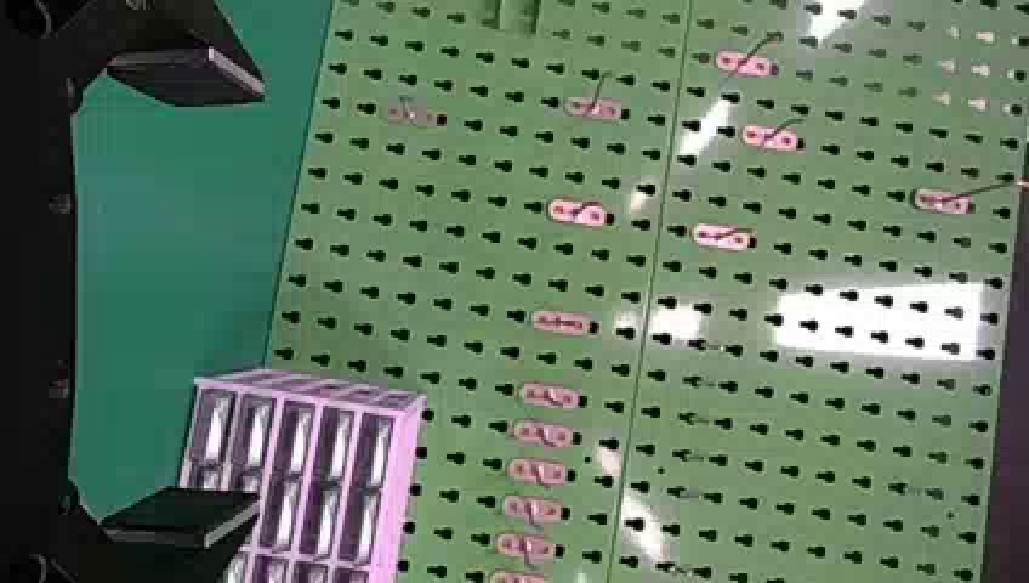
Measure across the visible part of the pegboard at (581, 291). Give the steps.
Physical size: about 99.8 cm
Opposite edges: (280, 291), (1005, 291)
Apparent size = 1005 - 280 = 725 px
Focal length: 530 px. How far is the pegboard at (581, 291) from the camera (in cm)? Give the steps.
Distance = focal length * physical size / apparent size = 530 * 99.8 / 725 = 73.0 cm
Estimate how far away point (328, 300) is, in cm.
70.6
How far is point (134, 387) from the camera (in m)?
0.46
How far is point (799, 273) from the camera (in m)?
0.72
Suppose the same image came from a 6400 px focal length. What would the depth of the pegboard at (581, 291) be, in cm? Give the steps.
Distance = focal length * physical size / apparent size = 6400 * 99.8 / 725 = 881.0 cm
